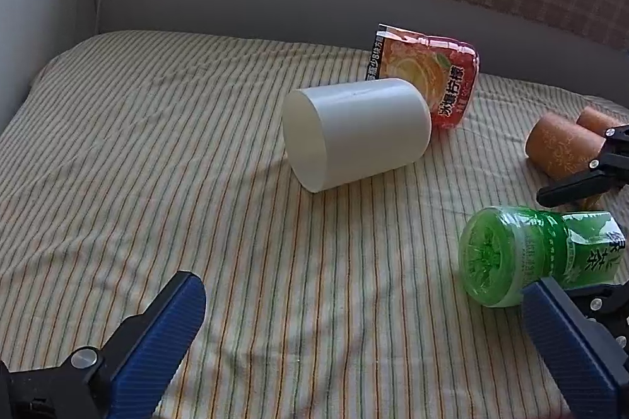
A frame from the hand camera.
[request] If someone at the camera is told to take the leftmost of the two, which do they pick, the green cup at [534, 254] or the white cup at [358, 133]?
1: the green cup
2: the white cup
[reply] 2
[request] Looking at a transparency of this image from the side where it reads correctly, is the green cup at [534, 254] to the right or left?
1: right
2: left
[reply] 1
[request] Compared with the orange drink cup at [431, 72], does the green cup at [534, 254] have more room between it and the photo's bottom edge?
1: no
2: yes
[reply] 1
